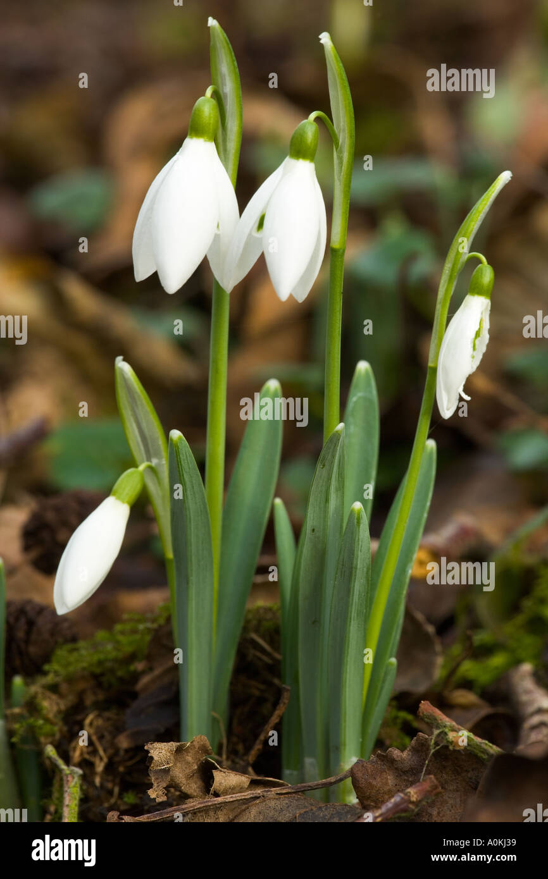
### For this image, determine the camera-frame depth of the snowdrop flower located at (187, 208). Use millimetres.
159 millimetres

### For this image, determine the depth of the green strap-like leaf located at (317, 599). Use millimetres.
181 millimetres

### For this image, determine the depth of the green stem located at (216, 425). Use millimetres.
182 millimetres

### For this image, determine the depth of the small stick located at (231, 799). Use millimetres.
168 millimetres

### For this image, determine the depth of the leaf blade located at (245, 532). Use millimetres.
193 millimetres

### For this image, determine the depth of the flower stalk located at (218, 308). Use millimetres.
179 millimetres

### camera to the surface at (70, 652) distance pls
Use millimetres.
219 millimetres

